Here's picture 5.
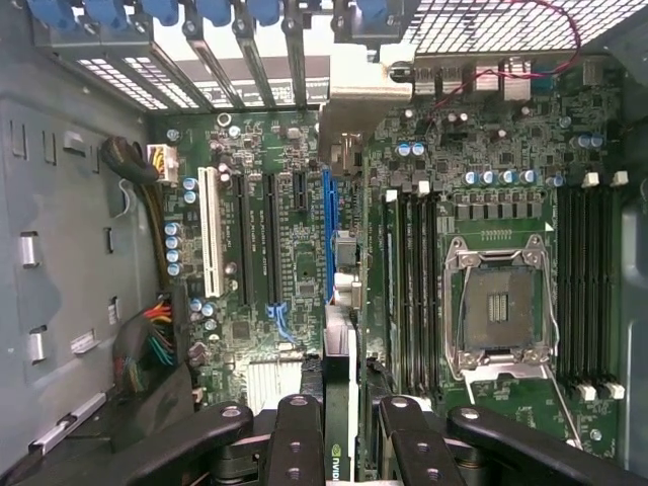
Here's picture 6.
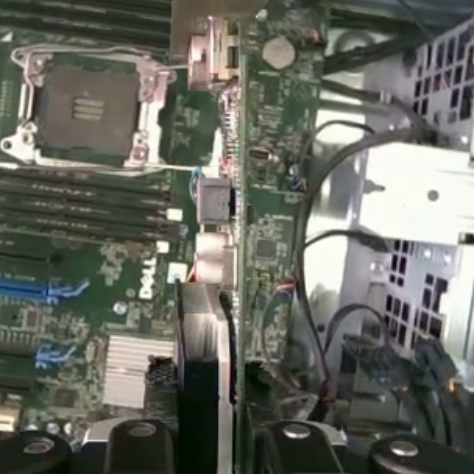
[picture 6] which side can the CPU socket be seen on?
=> left
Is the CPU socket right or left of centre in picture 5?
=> right
